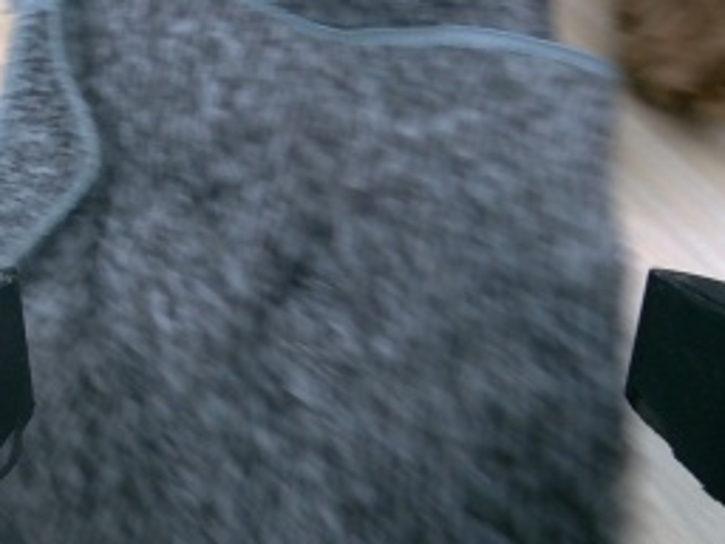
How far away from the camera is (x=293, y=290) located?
0.420ft

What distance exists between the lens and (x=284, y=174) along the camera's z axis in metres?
0.143

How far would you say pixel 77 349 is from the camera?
4.59 inches

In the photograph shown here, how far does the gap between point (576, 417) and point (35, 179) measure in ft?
0.414

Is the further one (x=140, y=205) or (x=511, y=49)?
(x=511, y=49)

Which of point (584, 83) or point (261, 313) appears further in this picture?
point (584, 83)

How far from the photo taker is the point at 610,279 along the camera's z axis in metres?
0.144

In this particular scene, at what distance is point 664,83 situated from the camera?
0.516ft

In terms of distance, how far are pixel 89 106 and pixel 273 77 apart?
0.161 ft

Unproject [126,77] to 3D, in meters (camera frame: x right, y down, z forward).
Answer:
(-0.064, -0.053, 0.159)

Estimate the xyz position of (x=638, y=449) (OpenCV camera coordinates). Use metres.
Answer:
(0.047, 0.030, 0.115)

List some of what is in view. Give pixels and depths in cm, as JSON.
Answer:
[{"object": "cloth", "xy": [310, 290], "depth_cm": 12.8}]

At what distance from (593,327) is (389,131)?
0.207ft

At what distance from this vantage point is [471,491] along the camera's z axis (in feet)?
0.355

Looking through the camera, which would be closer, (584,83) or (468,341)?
(468,341)

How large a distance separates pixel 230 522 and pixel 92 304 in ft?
0.174

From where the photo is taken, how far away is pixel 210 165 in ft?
0.475

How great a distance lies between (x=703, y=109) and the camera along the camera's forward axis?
0.508ft
